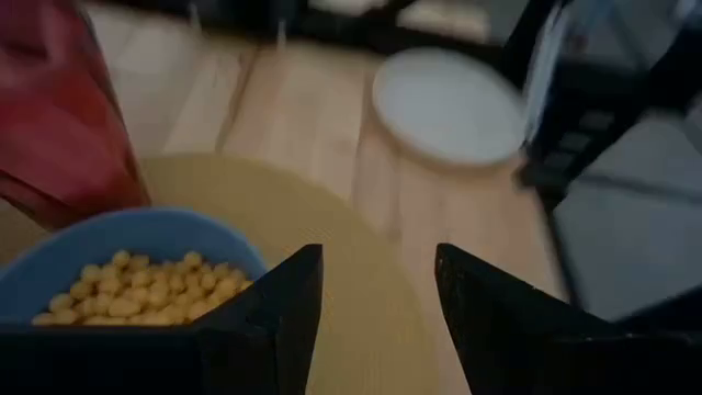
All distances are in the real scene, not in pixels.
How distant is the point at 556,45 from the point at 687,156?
228.0 centimetres

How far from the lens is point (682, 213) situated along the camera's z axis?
170.8 centimetres

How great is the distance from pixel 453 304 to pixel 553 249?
302 mm

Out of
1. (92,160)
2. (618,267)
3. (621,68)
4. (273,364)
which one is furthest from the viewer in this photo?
(618,267)

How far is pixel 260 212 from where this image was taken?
0.308 metres

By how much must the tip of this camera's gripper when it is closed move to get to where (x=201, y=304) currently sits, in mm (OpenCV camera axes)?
(-99, 42, 97)

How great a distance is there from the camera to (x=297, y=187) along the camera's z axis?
0.331 m

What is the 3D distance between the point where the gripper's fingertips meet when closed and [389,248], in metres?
0.203

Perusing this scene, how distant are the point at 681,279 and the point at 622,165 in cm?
64.5

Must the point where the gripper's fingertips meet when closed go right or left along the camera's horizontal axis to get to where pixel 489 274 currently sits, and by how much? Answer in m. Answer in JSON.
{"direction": "right", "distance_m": 0.022}

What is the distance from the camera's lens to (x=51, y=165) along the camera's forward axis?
0.580 ft

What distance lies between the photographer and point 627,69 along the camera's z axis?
0.533m

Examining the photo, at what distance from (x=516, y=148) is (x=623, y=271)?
144.5 cm

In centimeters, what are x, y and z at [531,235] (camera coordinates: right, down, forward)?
(17.5, 3.4, 34.8)

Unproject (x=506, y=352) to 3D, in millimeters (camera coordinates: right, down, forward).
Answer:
(30, 30, 69)

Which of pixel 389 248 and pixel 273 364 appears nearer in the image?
pixel 273 364

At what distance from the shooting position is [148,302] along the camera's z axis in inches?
8.01

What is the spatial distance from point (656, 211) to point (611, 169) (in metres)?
0.276

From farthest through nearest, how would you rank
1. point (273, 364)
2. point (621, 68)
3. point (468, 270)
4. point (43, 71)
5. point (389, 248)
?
point (621, 68) > point (389, 248) > point (43, 71) > point (468, 270) > point (273, 364)

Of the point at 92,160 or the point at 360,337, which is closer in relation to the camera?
the point at 92,160

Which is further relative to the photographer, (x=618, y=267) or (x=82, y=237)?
(x=618, y=267)

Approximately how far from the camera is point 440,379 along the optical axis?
0.838 feet

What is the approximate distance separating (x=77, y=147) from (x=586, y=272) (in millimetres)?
1659

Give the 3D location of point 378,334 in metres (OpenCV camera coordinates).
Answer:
(0.019, 0.100, 0.265)

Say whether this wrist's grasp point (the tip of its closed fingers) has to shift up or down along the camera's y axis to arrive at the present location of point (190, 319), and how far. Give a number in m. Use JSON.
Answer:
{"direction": "down", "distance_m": 0.048}

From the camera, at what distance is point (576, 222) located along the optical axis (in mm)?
1559

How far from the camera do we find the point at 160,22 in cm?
44.7
